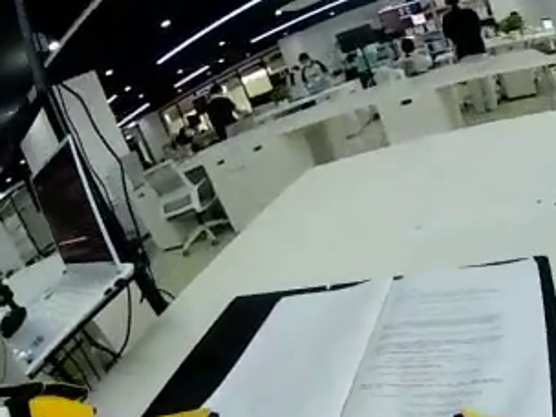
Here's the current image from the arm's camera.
Distance (the surface at (414, 39), the surface at (381, 19)) = 0.57 m
the surface at (381, 19) depth estimate = 4.66 m
range to the surface at (401, 99) = 2.30 m
the surface at (106, 108) distance to camera = 4.71 m
line length the surface at (178, 275) to the surface at (401, 99) = 2.14 m
distance from camera to the surface at (178, 275) = 3.04 m
the surface at (339, 165) depth from viewpoint = 1.19 m
foreground pick, the surface at (119, 277) vs the surface at (414, 39) = the surface at (119, 277)
